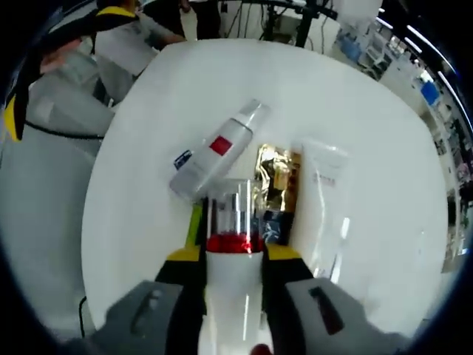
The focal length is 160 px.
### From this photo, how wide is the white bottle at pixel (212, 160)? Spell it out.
Three centimetres

